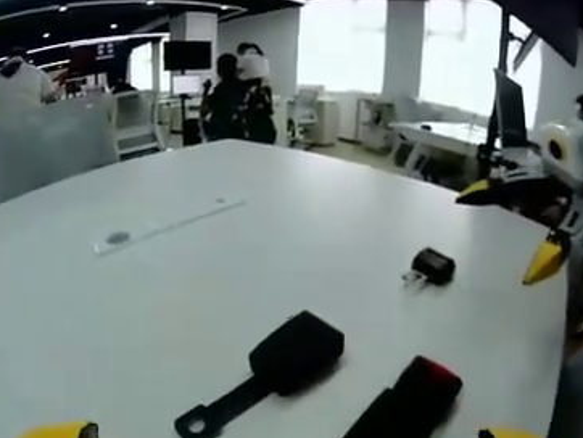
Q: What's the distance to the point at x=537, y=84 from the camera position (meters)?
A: 2.840
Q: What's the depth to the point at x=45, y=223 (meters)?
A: 0.573
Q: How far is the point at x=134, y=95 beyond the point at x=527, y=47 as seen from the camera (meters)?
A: 1.341
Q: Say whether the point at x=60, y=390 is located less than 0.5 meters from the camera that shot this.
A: Yep.
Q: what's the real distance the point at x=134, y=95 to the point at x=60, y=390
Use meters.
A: 2.863
